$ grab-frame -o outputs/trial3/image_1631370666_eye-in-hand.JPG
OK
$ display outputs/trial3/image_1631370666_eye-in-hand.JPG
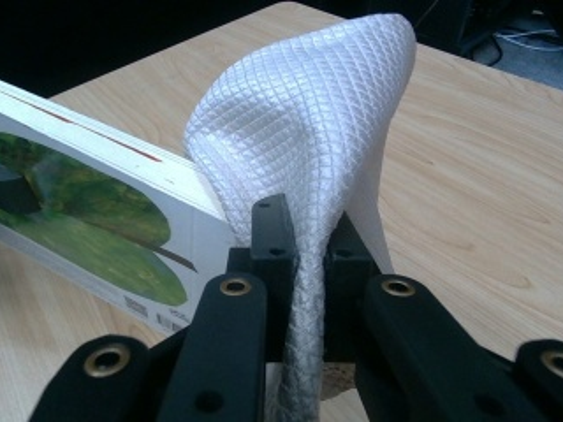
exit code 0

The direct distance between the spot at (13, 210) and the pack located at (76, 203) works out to 3.5 centimeters.
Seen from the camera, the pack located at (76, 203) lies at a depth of 14.8 centimeters.
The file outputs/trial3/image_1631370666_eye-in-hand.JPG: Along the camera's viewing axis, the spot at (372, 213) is 13.1 centimeters out.
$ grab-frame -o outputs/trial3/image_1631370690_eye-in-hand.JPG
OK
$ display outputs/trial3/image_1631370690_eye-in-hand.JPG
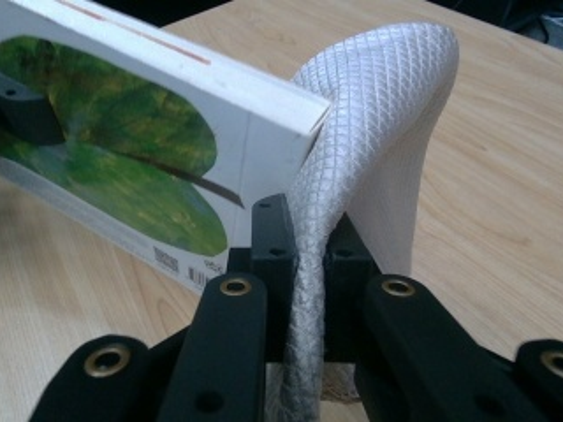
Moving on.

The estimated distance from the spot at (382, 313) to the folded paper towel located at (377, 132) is 4.3 centimeters.
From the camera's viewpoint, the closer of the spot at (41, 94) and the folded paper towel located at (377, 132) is the folded paper towel located at (377, 132).
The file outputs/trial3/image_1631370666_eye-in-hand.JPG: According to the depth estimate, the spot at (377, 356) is 7.2 centimeters from the camera.
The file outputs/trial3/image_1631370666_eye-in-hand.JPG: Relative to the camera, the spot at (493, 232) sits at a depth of 29.8 centimeters.
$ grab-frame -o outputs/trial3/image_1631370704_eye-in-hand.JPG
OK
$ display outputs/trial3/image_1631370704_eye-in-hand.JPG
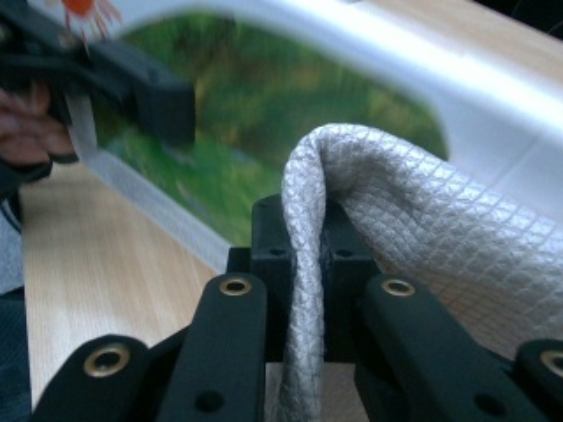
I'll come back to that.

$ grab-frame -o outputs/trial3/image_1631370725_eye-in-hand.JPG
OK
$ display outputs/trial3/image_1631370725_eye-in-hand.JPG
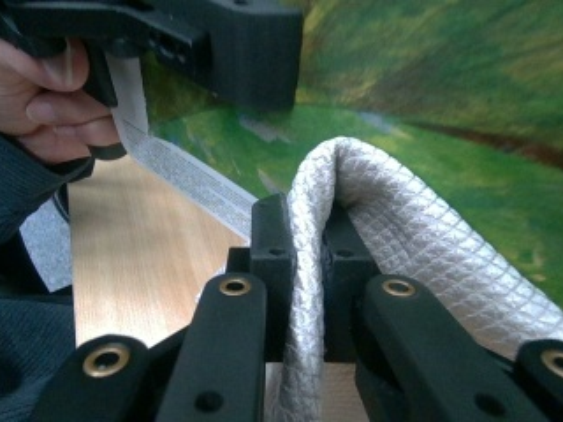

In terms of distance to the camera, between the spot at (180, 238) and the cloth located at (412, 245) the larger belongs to the spot at (180, 238).
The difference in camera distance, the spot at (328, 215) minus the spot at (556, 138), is 2.6 centimeters.
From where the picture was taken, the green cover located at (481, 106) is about 6.7 centimeters away.
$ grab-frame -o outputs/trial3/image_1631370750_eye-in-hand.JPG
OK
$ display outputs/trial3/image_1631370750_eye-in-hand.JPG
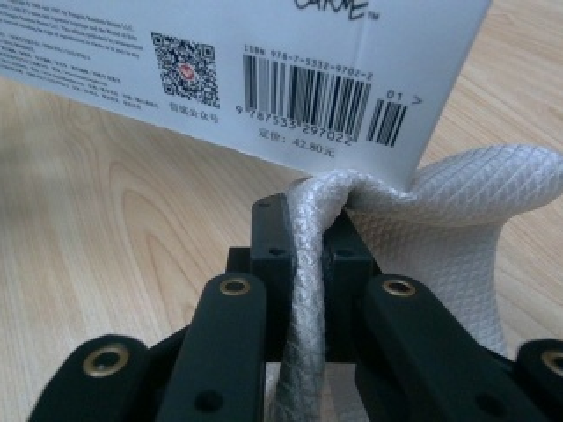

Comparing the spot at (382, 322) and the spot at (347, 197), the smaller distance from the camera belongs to the spot at (382, 322).
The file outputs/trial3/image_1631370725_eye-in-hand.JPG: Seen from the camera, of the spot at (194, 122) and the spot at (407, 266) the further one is the spot at (194, 122).
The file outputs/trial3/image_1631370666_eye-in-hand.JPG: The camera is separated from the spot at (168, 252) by 14.8 centimeters.
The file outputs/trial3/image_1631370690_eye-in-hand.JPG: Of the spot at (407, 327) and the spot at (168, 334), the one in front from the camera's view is the spot at (407, 327).
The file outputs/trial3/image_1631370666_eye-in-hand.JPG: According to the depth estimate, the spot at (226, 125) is 10.9 centimeters from the camera.
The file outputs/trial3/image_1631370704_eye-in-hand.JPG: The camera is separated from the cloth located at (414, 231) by 9.4 centimeters.
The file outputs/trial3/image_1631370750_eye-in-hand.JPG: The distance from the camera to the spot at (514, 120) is 22.2 centimeters.
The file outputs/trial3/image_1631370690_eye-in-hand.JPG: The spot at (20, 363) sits 22.3 centimeters from the camera.
